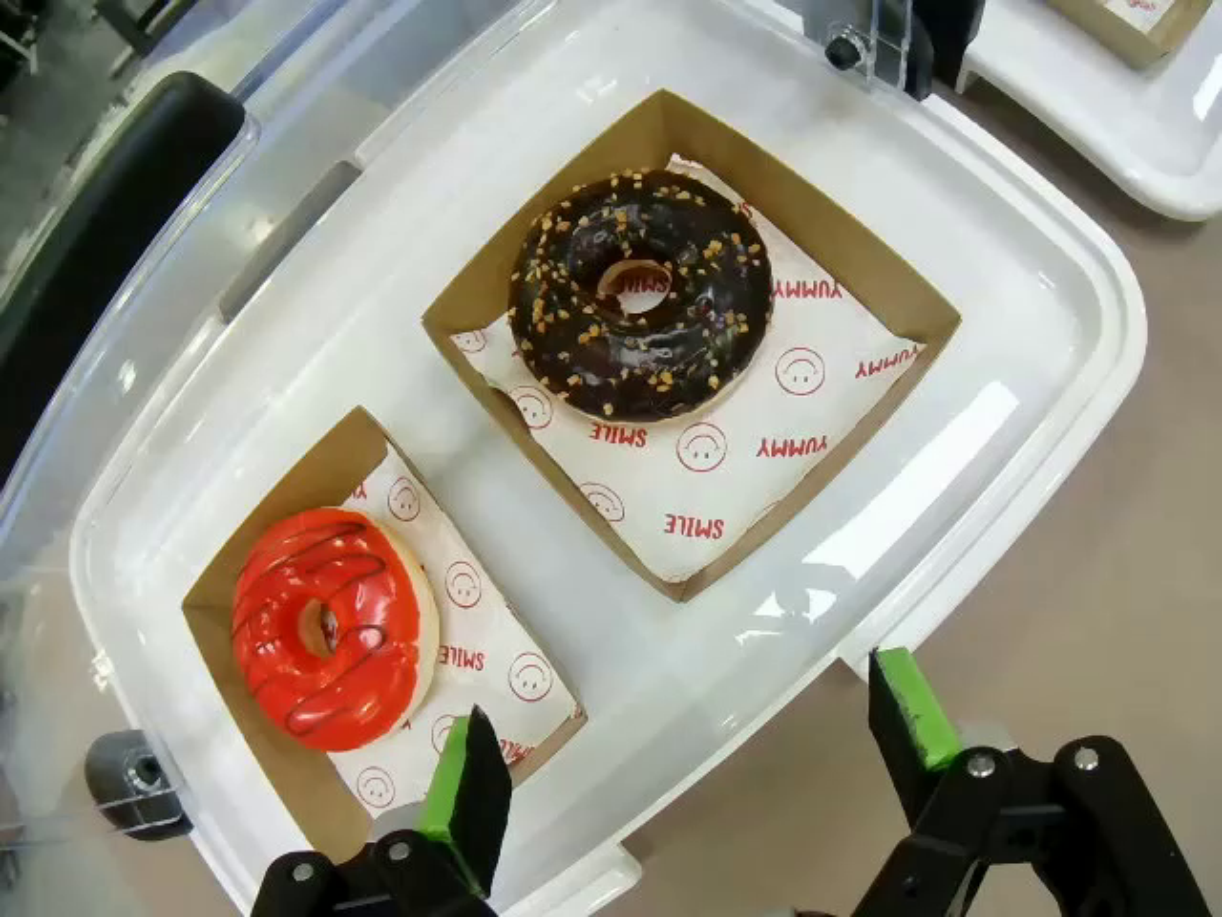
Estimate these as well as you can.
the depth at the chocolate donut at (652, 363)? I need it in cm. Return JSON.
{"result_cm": 22.3}
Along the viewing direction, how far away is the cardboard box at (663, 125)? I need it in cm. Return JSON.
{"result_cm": 24.1}
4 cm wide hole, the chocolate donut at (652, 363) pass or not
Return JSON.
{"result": false}
